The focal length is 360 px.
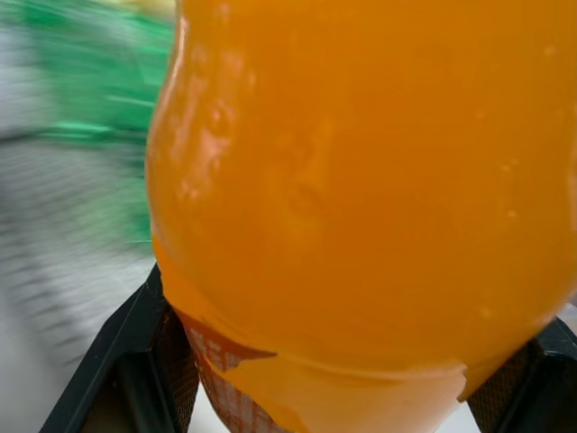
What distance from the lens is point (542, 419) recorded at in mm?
61

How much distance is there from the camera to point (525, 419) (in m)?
0.063

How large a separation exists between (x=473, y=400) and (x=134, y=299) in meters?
0.072

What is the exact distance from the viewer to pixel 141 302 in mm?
68

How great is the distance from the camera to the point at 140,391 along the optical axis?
0.062m

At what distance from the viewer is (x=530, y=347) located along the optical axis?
0.060 m

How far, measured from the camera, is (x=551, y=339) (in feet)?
0.197

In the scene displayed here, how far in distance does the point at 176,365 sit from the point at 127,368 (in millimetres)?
10

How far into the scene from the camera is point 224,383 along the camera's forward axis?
2.38 inches

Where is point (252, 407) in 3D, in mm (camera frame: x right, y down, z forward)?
(-6, 32, 60)

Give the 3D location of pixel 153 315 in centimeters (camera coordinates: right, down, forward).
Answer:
(-2.5, 1.8, 6.5)

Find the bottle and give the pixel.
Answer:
(361, 180)

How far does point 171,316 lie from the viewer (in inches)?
2.59

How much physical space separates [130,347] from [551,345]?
7.1 centimetres
